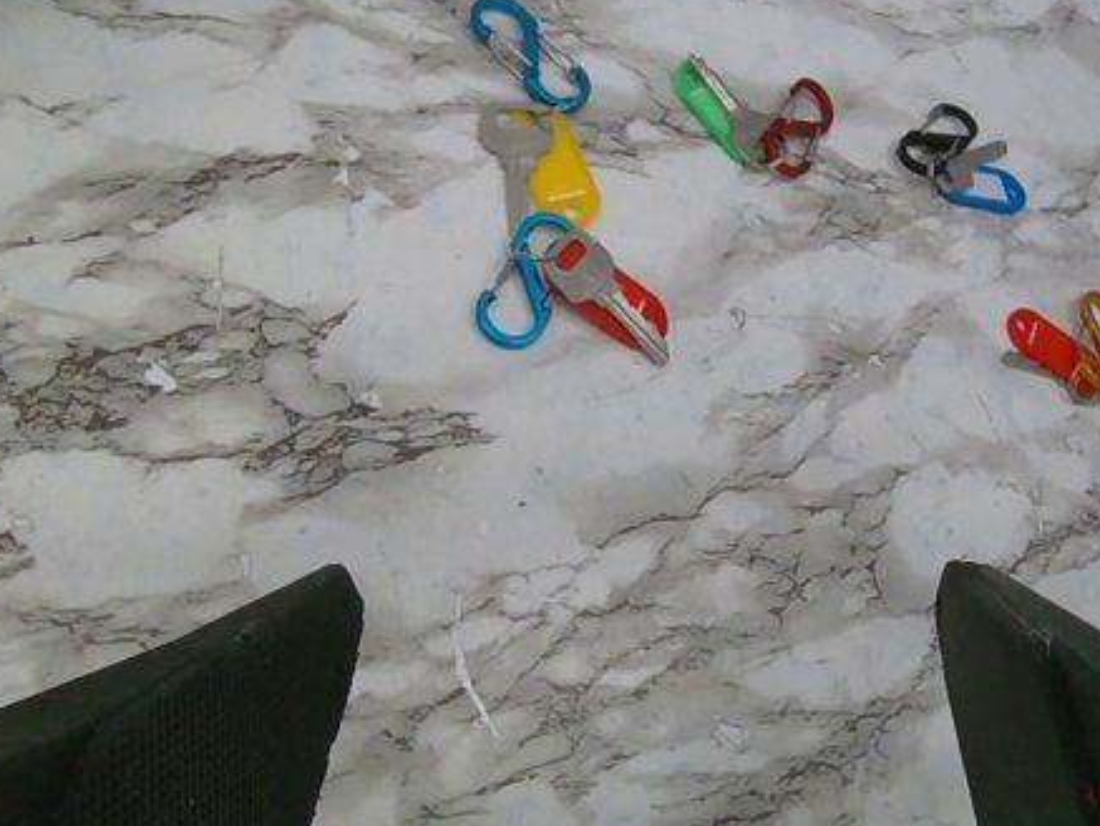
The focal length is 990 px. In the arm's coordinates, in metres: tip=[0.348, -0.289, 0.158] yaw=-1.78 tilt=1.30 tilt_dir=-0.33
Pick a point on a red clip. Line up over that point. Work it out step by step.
Red clip: at (784, 129)
Where the gripper would land: (458, 717)
Offset right in the image ≈ 0.103 m
Offset up in the image ≈ 0.225 m
Image right, in the arm's axes = (cos(yaw), sin(yaw)) = (cos(-1.78), sin(-1.78)) = (-0.208, -0.978)
Image up, in the arm's axes = (-sin(yaw), cos(yaw)) = (0.978, -0.208)
Move = offset right × image right + offset up × image up = 0.103 × (-0.208, -0.978) + 0.225 × (0.978, -0.208) = (0.199, -0.148) m
Target = tip + move = (0.348, -0.289) + (0.199, -0.148) = (0.547, -0.437) m
Distance to move = √(0.199² + (-0.148)²) = 0.248 m
Lined up before the move (within 0.02 m)? 0.248 ≥ 0.02, so no
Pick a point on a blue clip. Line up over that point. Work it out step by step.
Blue clip: at (522, 61)
Where the gripper would land: (458, 717)
Offset right in the image ≈ 0.001 m
Offset up in the image ≈ 0.226 m
Image right, in the arm's axes = (cos(yaw), sin(yaw)) = (cos(-1.78), sin(-1.78)) = (-0.208, -0.978)
Image up, in the arm's axes = (-sin(yaw), cos(yaw)) = (0.978, -0.208)
Move = offset right × image right + offset up × image up = 0.001 × (-0.208, -0.978) + 0.226 × (0.978, -0.208) = (0.221, -0.048) m
Target = tip + move = (0.348, -0.289) + (0.221, -0.048) = (0.569, -0.337) m
Distance to move = √(0.221² + (-0.048)²) = 0.226 m
Lined up before the move (within 0.02 m)? 0.226 ≥ 0.02, so no
